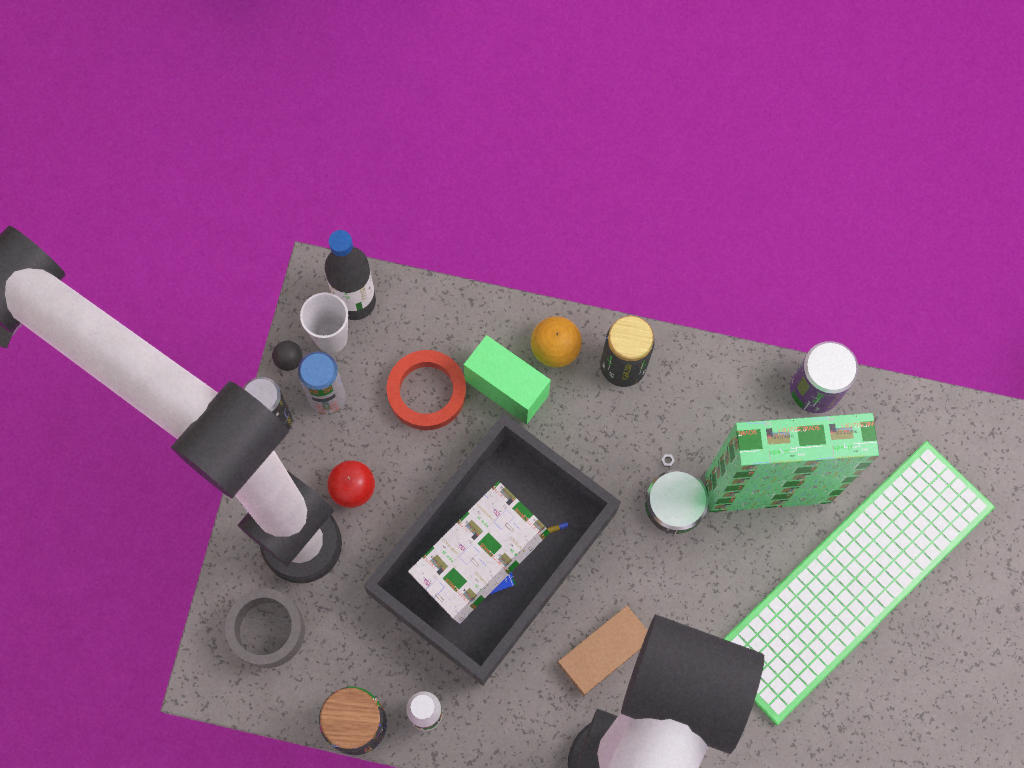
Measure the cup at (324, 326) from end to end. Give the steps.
Real size ≈ 8.2 cm
Edge pixels: (324, 293), (324, 351)
Size in pixels = 351 − 293 = 58 px
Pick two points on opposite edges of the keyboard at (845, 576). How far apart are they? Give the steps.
Real size ≈ 12.7 cm
Edge pixels: (817, 548), (885, 616)
Size in pixels = √((885 − 817)² + (616 − 548)²) = 96 px
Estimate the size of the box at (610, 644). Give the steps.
Real size ≈ 11.9 cm
Edge pixels: (570, 678), (639, 622)
Size in pixels = √((639 − 570)² + (678 − 622)²) = 89 px
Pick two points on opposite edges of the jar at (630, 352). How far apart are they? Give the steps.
Real size ≈ 6.2 cm
Edge pixels: (605, 344), (649, 358)
Size in pixels = √((649 − 605)² + (358 − 344)²) = 46 px
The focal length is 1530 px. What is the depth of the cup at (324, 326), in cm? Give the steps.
Depth = focal length × real size ÷ size in pixels = 1530 × 8.2 ÷ 58 = 216.3 cm
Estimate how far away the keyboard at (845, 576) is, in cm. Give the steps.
Depth = focal length × real size ÷ size in pixels = 1530 × 12.7 ÷ 96 = 202.4 cm
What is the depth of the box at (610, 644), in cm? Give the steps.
Depth = focal length × real size ÷ size in pixels = 1530 × 11.9 ÷ 89 = 204.6 cm
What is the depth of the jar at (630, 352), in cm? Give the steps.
Depth = focal length × real size ÷ size in pixels = 1530 × 6.2 ÷ 46 = 206.2 cm
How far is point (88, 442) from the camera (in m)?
2.912
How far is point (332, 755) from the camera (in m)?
2.754
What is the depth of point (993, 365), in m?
2.982
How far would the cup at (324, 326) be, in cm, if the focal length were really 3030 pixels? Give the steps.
Depth = focal length × real size ÷ size in pixels = 3030 × 8.2 ÷ 58 = 428.4 cm
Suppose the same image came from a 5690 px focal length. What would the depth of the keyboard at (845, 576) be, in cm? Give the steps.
Depth = focal length × real size ÷ size in pixels = 5690 × 12.7 ÷ 96 = 752.7 cm
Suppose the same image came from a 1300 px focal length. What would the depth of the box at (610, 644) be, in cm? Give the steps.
Depth = focal length × real size ÷ size in pixels = 1300 × 11.9 ÷ 89 = 173.8 cm
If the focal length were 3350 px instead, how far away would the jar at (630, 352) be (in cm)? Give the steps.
Depth = focal length × real size ÷ size in pixels = 3350 × 6.2 ÷ 46 = 451.5 cm
